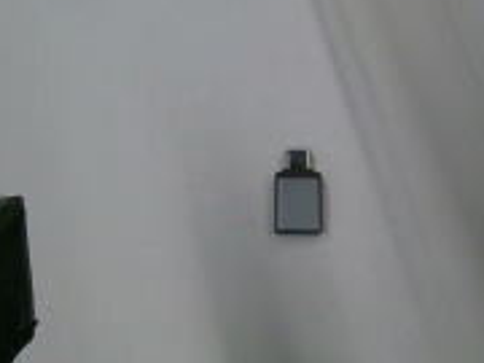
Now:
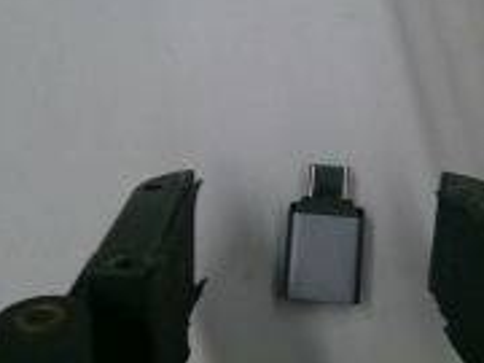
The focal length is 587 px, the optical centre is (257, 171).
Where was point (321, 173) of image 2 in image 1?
[292, 155]
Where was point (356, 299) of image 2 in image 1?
[321, 229]
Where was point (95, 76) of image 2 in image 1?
[141, 104]
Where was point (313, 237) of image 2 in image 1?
[290, 193]
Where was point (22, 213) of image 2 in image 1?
[100, 194]
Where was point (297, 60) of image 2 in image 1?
[271, 87]
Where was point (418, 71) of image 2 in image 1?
[348, 89]
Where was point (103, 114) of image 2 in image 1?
[148, 127]
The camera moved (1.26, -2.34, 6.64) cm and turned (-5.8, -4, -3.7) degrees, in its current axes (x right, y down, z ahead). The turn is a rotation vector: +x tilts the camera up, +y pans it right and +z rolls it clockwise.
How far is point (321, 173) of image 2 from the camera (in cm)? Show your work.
In image 1: (292, 155)
Lens distortion: small
With the camera's turn undone = (292, 155) rotated by (5.8, 4, 3.7) degrees = (337, 99)
Shift in y = 99 - 173 = -74 px
Pixels from centre = 99 - 171 = -72 px
Depth = (focal length · move down - pixels from centre · move ahead) / shift = (587 · (-2.34) - (-72) · 6.64) / (-74) = (-1373.58 - (-478.08)) / (-74) = -895.5 / (-74) = 12.1 cm
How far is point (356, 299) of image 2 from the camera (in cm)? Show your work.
In image 1: (321, 229)
Lens distortion: small
With the camera's turn undone = (321, 229) rotated by (5.8, 4, 3.7) degrees = (360, 175)
Shift in y = 175 - 299 = -124 px
Pixels from centre = 175 - 171 = 4 px
Depth = (focal length · move down - pixels from centre · move ahead) / shift = (587 · (-2.34) - 4 · 6.64) / (-124) = (-1373.58 - 26.56) / (-124) = -1400.14 / (-124) = 11.3 cm
